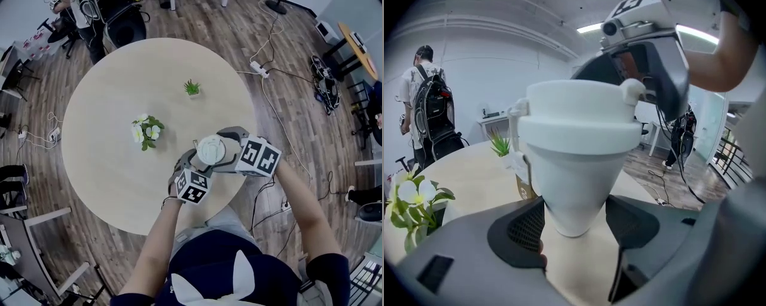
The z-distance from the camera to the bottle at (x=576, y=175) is 1.8 inches.
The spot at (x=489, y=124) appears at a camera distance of 66.4 inches.
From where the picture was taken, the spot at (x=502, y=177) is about 9.2 inches away.
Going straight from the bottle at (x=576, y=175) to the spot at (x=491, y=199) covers 9.9 inches.
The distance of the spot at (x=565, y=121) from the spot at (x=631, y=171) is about 68.3 inches.
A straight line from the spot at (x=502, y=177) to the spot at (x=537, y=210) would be 9.7 inches long.
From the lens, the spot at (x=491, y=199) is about 6.6 inches away.
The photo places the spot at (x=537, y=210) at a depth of 2.7 inches.
